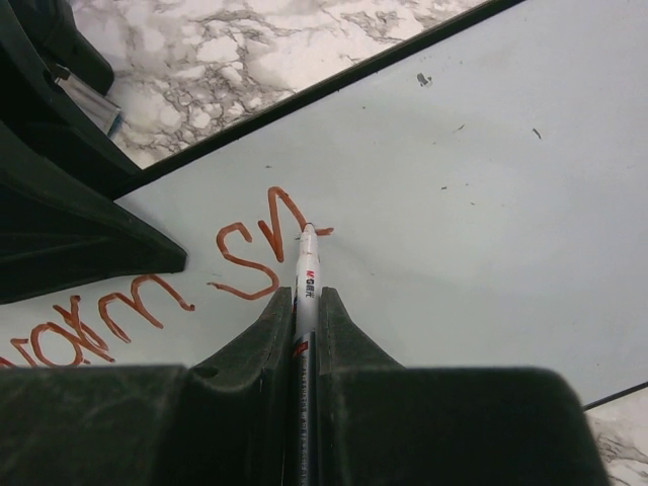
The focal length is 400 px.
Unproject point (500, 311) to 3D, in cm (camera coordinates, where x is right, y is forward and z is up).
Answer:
(10.3, 23.4, -3.9)

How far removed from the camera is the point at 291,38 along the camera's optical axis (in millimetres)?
474

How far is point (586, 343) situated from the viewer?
26.0cm

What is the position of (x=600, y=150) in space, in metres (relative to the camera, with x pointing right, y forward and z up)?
(0.127, 0.182, 0.044)

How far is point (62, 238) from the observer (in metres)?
0.15

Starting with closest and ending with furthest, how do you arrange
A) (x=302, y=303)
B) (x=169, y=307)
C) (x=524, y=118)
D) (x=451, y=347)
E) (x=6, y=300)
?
(x=302, y=303) < (x=6, y=300) < (x=524, y=118) < (x=169, y=307) < (x=451, y=347)

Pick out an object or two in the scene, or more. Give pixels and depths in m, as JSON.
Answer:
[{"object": "white marker", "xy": [307, 273], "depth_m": 0.150}, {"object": "newest red stroke", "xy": [289, 203], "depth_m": 0.183}]

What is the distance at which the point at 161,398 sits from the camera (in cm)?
3.3

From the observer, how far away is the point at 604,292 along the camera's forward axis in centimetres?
23.5

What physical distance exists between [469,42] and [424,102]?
2.8cm

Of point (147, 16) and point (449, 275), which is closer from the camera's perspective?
point (449, 275)

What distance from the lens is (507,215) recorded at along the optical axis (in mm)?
199

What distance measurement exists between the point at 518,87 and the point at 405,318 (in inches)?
5.10

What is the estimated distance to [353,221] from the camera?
0.629 ft

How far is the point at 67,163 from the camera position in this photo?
0.518 ft

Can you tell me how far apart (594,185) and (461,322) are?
100mm

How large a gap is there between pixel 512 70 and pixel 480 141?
31 mm

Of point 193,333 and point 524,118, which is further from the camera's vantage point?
point 193,333
